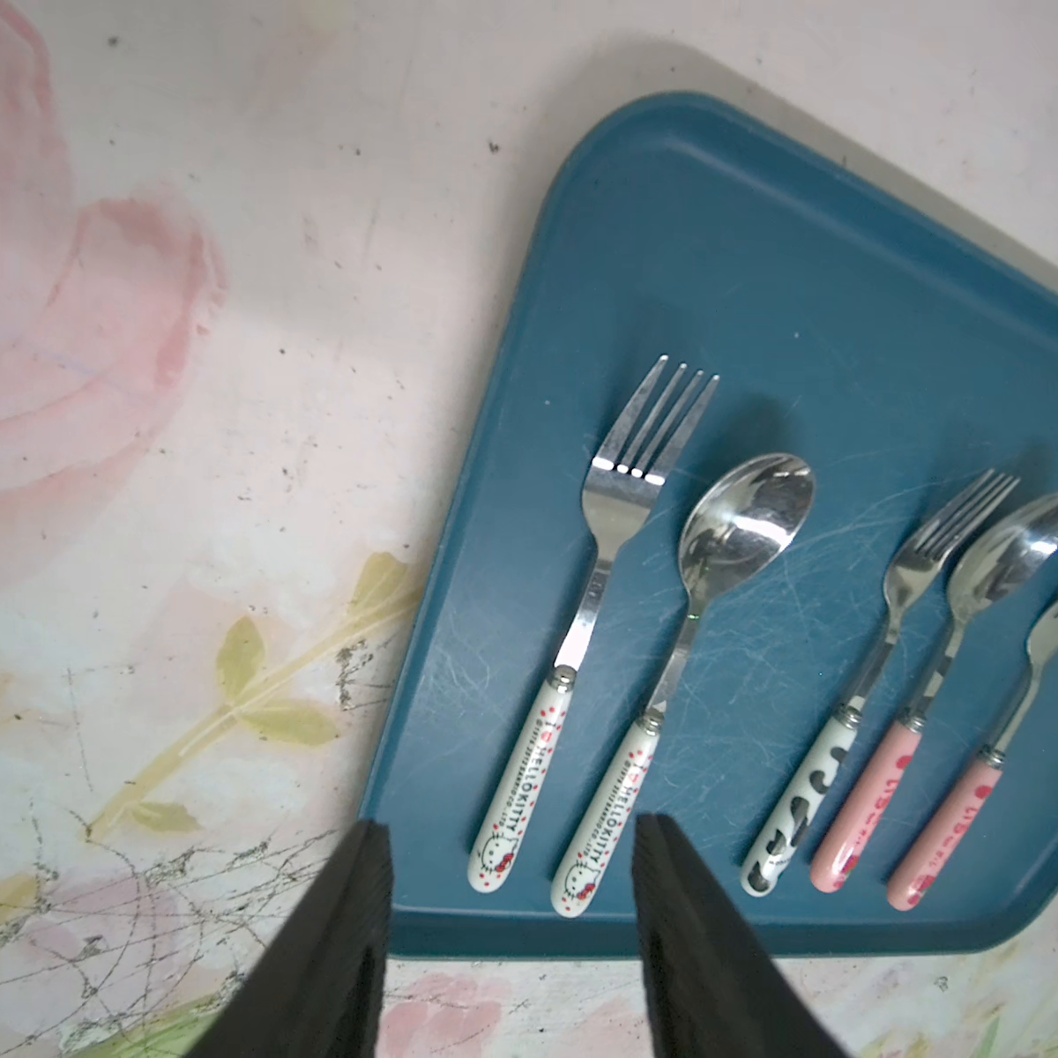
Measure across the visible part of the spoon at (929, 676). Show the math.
Real size ~ 16.8 cm
Edges: (812, 862), (1046, 494)
Size in pixels = sqrt((1046 - 812)**2 + (862 - 494)**2) = 436 px
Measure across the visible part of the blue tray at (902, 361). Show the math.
Real size ~ 27.3 cm
Edges: (585, 957), (994, 258)
Size in pixels = sqrt((994 - 585)**2 + (957 - 258)**2) = 810 px
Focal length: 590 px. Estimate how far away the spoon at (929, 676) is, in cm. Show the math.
Distance = focal length * real size / size in pixels = 590 * 16.8 / 436 = 22.7 cm
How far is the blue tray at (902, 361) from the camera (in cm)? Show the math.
Distance = focal length * real size / size in pixels = 590 * 27.3 / 810 = 19.9 cm
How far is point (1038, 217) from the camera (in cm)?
18.3
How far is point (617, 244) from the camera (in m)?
0.154
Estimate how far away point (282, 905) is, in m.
0.210
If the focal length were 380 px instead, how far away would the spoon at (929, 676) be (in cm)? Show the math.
Distance = focal length * real size / size in pixels = 380 * 16.8 / 436 = 14.6 cm
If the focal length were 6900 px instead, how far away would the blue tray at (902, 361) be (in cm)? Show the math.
Distance = focal length * real size / size in pixels = 6900 * 27.3 / 810 = 232.6 cm
